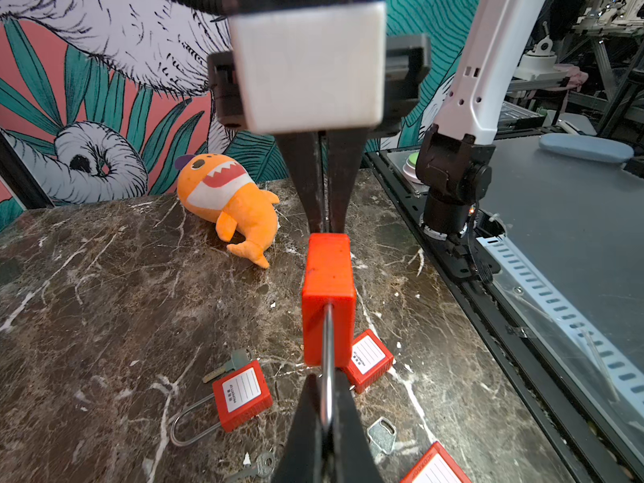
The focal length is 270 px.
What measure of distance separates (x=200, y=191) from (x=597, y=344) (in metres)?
0.531

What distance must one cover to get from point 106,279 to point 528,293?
571mm

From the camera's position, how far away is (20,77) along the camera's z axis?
0.476 m

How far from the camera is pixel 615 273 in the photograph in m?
0.355

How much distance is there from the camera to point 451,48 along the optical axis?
567mm

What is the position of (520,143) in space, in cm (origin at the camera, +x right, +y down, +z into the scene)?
(49.9, -23.0, 66.6)

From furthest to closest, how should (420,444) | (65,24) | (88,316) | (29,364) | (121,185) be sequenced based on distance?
(121,185), (65,24), (88,316), (29,364), (420,444)

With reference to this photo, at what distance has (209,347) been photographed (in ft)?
1.023

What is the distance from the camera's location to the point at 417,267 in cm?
38.6

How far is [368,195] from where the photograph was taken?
0.530 meters

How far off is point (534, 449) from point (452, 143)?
0.977ft

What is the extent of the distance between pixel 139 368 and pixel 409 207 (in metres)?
0.433

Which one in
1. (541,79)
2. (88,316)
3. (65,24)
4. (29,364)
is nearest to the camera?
(29,364)

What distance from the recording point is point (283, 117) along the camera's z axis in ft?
0.189

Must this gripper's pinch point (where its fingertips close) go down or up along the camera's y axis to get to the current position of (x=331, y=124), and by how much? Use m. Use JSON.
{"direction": "up", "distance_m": 0.072}

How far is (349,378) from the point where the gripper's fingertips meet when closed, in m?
0.193

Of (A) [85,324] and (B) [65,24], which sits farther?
(B) [65,24]

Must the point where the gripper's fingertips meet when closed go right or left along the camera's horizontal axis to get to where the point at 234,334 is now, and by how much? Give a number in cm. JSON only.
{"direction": "left", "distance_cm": 10.4}

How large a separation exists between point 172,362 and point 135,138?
475mm

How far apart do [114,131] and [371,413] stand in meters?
0.658

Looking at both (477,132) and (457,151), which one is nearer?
(477,132)

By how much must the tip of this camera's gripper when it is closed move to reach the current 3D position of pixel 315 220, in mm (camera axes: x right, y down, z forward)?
(-4, -58, 47)

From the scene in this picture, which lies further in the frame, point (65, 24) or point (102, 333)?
point (65, 24)

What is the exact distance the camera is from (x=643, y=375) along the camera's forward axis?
0.264 metres

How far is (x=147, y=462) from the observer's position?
23.7 centimetres

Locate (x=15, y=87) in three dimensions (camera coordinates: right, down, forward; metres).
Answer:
(-0.550, -0.259, 0.484)

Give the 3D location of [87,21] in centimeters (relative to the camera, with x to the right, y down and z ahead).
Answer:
(-39.3, -34.5, 44.7)
